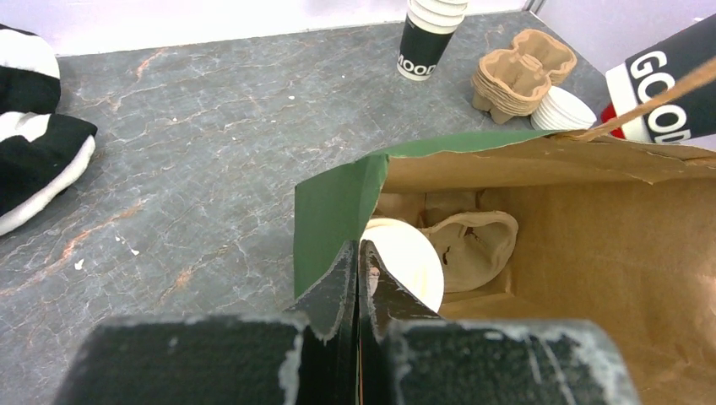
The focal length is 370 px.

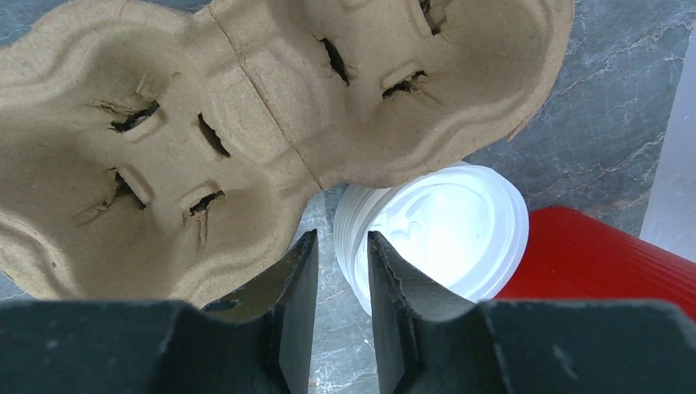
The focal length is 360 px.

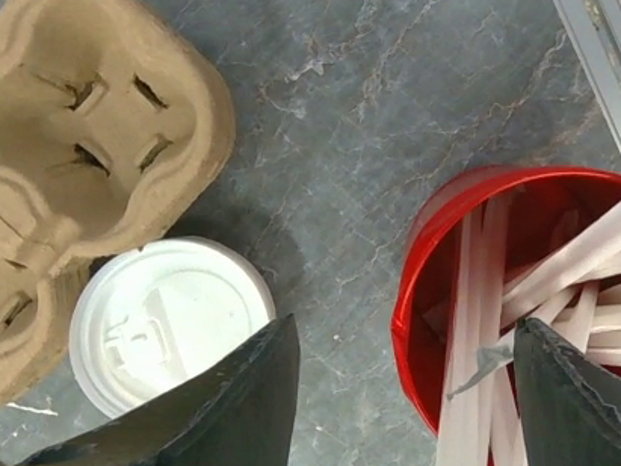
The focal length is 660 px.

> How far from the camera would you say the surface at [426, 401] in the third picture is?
Depth: 20.6 centimeters.
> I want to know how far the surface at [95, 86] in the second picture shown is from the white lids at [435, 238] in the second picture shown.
Straight line: 15.8 centimeters.
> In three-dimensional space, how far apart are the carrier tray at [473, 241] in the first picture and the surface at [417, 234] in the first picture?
I get 11.7 centimeters.
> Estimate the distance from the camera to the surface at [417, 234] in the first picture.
Approximately 25.0 centimeters.
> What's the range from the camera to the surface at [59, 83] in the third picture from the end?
42.6 centimeters from the camera.
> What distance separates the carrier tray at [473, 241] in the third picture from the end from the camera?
34.5 centimeters, roughly.
